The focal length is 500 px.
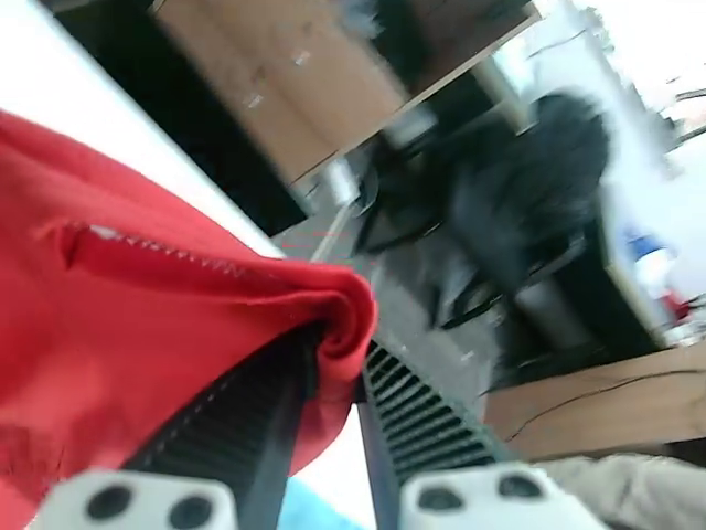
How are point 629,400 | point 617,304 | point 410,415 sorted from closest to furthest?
point 410,415, point 629,400, point 617,304

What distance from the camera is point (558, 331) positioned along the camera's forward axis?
2057 millimetres

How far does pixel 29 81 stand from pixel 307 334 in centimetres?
34.1

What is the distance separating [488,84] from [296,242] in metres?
0.69

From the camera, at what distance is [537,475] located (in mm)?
78

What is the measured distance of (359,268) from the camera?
1.65m

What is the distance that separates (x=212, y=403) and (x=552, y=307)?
6.818ft

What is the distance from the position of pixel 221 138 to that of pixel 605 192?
1482 millimetres

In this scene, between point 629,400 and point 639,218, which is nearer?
point 629,400

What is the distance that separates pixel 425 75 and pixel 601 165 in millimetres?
864

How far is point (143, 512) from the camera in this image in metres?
0.07

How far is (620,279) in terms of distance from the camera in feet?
5.22

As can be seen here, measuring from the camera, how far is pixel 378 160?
1.86 meters

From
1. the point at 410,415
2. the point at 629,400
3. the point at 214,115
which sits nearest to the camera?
the point at 410,415

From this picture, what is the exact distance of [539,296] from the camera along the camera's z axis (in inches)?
79.21

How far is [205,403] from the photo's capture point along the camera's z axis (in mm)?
100

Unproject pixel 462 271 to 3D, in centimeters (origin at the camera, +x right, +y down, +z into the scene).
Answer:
(42.1, 2.3, 209.3)

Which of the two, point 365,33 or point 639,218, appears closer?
point 365,33

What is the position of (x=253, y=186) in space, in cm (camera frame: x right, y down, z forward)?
(-23.9, -17.3, 108.4)

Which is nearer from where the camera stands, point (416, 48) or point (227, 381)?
point (227, 381)

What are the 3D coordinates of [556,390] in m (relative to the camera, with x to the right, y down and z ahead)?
(0.689, 0.443, 1.774)

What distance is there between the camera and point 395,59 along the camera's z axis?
1.19 m

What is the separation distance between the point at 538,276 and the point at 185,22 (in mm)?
1322
